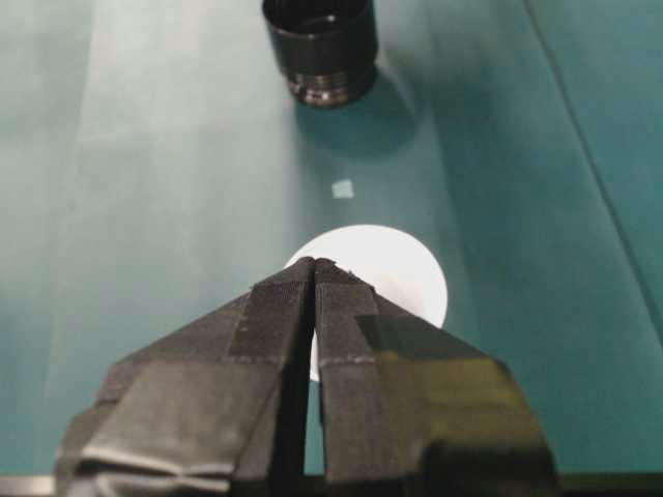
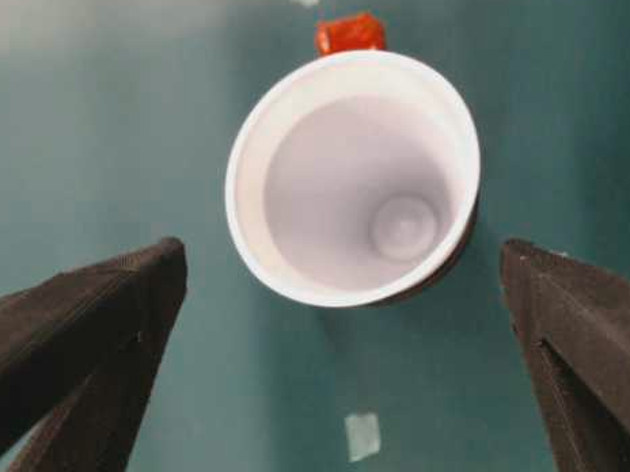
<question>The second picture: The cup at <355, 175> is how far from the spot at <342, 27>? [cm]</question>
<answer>About 5.4 centimeters</answer>
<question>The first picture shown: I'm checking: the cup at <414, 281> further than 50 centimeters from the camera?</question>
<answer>No</answer>
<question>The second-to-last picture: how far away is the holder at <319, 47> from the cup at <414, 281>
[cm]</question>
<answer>About 15.4 centimeters</answer>
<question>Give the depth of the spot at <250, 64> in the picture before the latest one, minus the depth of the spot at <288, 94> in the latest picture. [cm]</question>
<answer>21.3 centimeters</answer>
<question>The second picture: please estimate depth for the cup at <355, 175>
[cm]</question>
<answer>About 30.4 centimeters</answer>
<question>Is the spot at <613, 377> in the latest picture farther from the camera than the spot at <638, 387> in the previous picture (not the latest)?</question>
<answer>No</answer>
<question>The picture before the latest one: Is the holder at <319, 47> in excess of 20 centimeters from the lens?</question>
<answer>Yes</answer>
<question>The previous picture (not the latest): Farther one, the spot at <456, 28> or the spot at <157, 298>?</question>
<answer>The spot at <456, 28></answer>
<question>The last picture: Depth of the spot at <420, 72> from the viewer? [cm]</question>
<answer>About 24.6 centimeters</answer>
